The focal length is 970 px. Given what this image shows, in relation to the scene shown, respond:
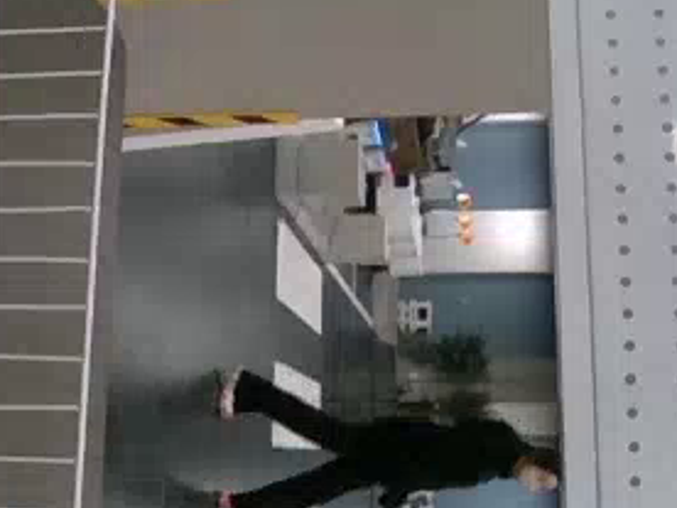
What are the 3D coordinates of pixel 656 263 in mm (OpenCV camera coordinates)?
(158, 5, 483)

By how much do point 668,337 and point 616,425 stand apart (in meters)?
0.051

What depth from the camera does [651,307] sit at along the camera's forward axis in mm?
479

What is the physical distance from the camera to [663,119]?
49.8 cm

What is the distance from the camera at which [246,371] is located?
524.1 centimetres

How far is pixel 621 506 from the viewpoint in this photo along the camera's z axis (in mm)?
462

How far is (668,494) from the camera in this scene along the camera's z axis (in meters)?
0.461

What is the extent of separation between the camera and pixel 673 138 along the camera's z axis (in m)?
0.495

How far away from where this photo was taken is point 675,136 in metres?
0.495

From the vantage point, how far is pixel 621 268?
1.588ft

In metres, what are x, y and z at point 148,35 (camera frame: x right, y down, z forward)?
(-0.387, -0.446, 1.961)

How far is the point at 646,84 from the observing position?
503 mm

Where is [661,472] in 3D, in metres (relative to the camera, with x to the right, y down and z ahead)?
(0.154, 0.104, 0.463)
